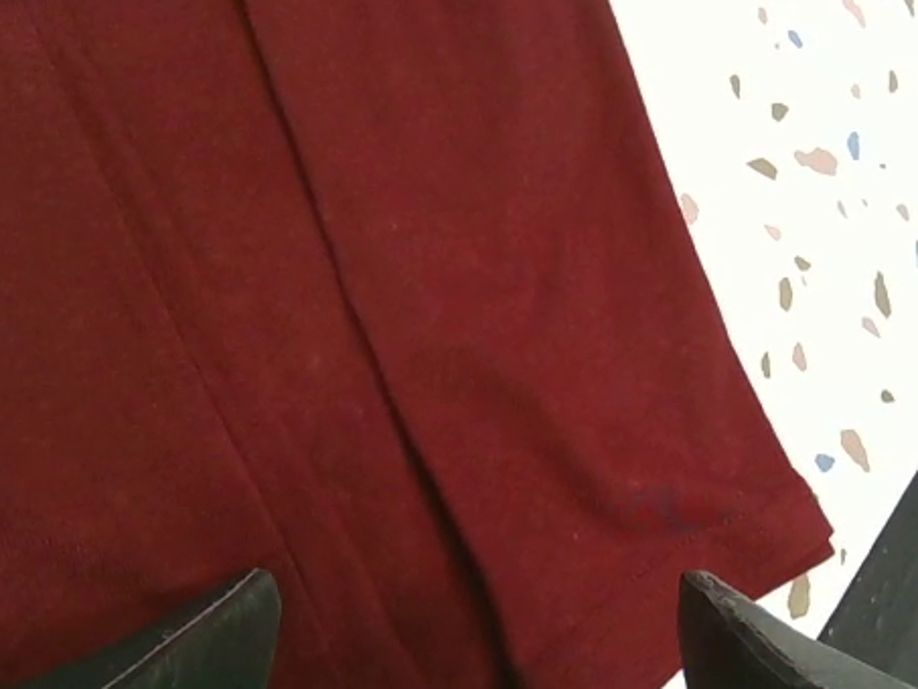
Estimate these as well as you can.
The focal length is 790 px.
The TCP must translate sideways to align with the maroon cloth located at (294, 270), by 3.9 centimeters left.
